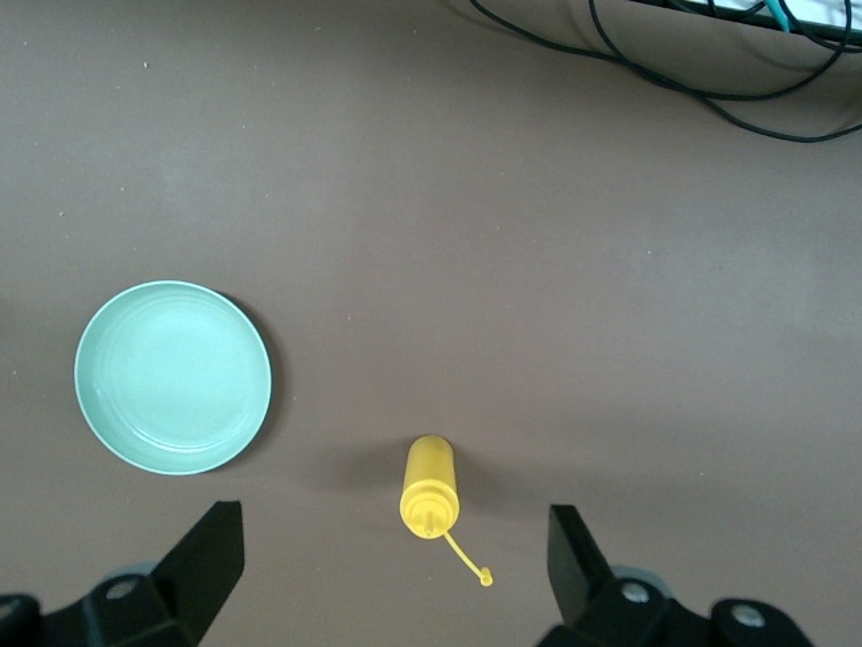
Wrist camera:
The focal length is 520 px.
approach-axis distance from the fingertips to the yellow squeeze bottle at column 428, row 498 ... 24 centimeters
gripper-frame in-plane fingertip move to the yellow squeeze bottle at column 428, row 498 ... right: 1 centimeter and down: 10 centimeters
